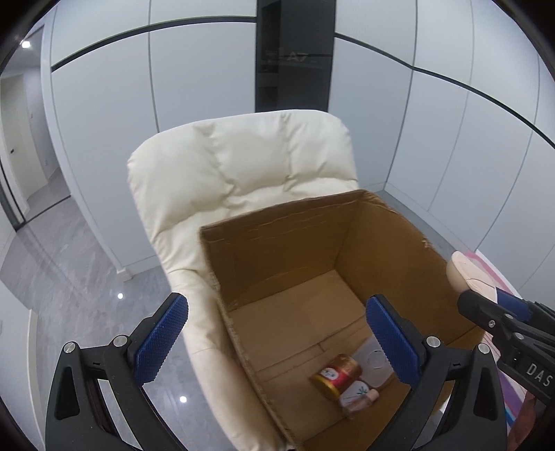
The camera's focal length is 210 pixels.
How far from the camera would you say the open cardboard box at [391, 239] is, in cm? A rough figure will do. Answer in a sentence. The open cardboard box at [391, 239] appears at a camera distance of 31 centimetres.
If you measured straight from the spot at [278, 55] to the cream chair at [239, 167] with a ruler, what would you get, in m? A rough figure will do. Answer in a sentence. Taking depth into account, the spot at [278, 55] and the cream chair at [239, 167] are 0.59 metres apart.
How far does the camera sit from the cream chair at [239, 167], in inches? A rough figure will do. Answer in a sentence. From the lens, the cream chair at [239, 167] is about 16 inches away.
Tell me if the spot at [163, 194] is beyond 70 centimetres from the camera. No.
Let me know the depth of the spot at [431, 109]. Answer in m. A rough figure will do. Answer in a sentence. In this image, the depth of the spot at [431, 109] is roughly 0.93 metres.
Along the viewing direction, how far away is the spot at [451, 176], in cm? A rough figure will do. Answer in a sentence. The spot at [451, 176] lies at roughly 100 centimetres from the camera.
